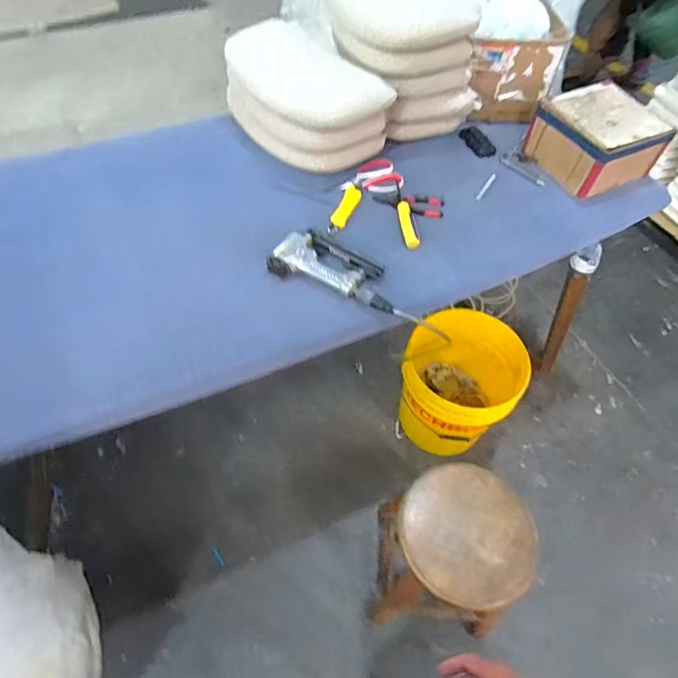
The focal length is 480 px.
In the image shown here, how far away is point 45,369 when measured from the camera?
80.2cm

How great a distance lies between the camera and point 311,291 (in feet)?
3.071

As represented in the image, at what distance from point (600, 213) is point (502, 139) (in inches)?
11.91

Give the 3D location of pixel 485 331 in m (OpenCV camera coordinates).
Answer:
(0.429, -0.023, 1.410)

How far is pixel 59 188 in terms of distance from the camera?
101.1cm

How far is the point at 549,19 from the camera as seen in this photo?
1197mm

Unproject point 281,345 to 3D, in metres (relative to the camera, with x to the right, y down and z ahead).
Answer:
(-0.107, 0.012, 0.881)

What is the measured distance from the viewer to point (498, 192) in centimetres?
109.8

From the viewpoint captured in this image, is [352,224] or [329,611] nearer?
[352,224]

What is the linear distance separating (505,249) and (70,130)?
2285 millimetres

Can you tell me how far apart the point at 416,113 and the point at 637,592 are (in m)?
1.390

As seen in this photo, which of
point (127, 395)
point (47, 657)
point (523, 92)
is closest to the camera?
point (127, 395)

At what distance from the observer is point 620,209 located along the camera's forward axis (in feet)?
3.695

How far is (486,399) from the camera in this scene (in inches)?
61.62

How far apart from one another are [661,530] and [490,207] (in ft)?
3.642

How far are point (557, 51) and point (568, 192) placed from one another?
33.6 centimetres

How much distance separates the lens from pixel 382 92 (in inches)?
39.01

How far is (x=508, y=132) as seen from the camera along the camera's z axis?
1.224 metres

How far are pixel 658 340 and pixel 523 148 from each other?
113.5 centimetres

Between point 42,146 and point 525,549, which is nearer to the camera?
point 525,549

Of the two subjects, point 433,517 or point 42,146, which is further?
point 42,146

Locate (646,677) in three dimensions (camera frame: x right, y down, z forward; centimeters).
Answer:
(77.3, 85.1, 122.0)

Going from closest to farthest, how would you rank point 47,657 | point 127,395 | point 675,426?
point 127,395 → point 47,657 → point 675,426
